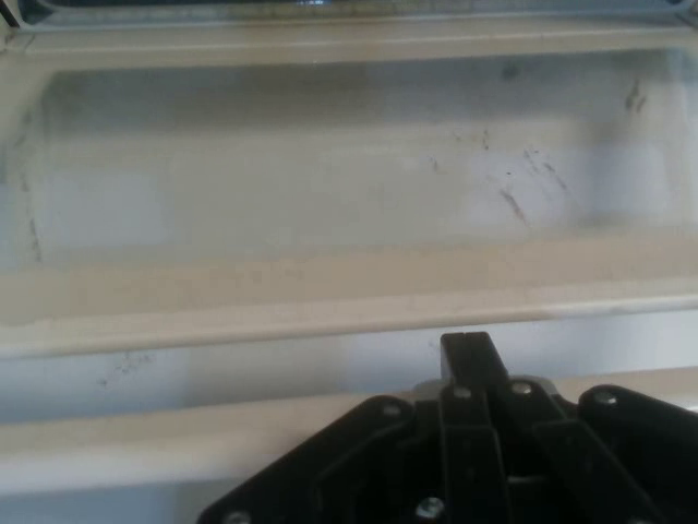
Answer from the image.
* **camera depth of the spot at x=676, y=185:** 40.2 centimetres.
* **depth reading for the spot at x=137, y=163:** 39.1 centimetres.
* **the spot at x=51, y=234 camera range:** 37.4 centimetres.
